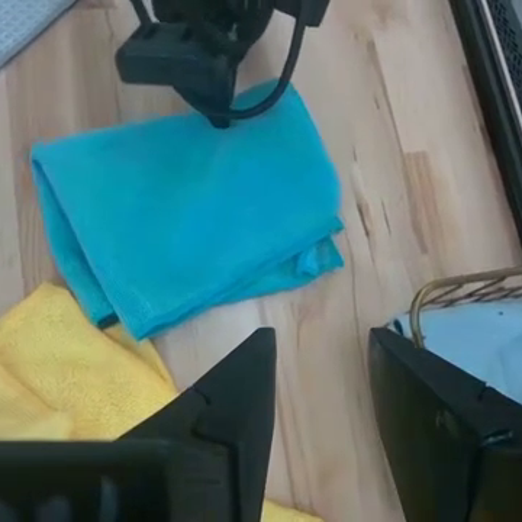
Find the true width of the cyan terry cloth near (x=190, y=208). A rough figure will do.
143 mm
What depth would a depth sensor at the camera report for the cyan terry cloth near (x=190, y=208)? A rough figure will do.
332 mm
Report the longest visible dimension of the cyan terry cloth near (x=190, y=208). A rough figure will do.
209 mm
